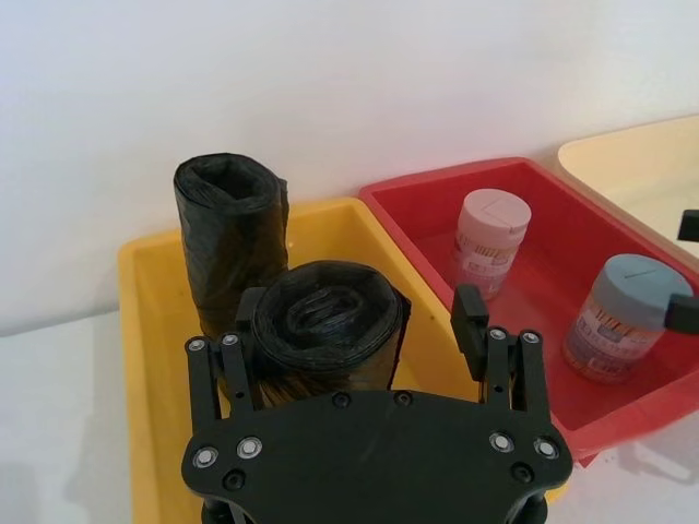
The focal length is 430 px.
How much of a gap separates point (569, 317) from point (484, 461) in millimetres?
313

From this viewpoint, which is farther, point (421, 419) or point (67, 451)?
point (67, 451)

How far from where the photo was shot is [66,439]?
268 mm

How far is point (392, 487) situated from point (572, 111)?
44.8 cm

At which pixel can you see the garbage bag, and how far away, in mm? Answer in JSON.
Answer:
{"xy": [328, 323], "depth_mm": 149}

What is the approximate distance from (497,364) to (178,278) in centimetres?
24.6

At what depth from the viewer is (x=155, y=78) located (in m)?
0.258

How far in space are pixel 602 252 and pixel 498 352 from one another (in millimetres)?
274

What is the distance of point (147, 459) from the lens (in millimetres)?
199

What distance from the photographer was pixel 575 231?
1.259 feet

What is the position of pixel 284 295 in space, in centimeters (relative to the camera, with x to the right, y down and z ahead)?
(-2.4, 1.2, 15.8)

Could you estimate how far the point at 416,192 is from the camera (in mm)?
389

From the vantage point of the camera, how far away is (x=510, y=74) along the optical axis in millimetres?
365

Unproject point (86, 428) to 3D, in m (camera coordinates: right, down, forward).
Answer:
(-0.168, 0.106, 0.274)

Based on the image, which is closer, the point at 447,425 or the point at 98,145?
the point at 447,425

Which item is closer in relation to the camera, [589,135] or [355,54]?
[355,54]

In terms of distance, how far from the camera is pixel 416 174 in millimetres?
396

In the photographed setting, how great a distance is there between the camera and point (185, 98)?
0.271 meters
